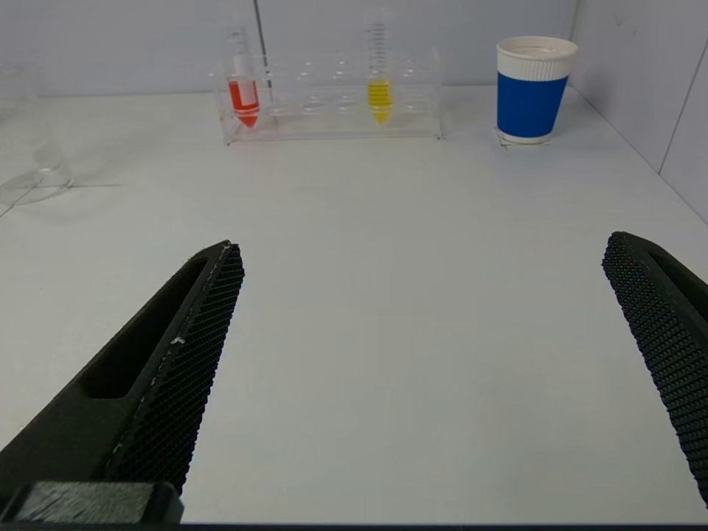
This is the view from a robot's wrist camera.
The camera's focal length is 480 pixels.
1. How wide should I open the fingers to get around the blue cup?
1) 277 mm 2) 62 mm 3) 131 mm 4) 584 mm
2
2. How long is the blue cup in actual size?
1) 57 mm 2) 109 mm
2
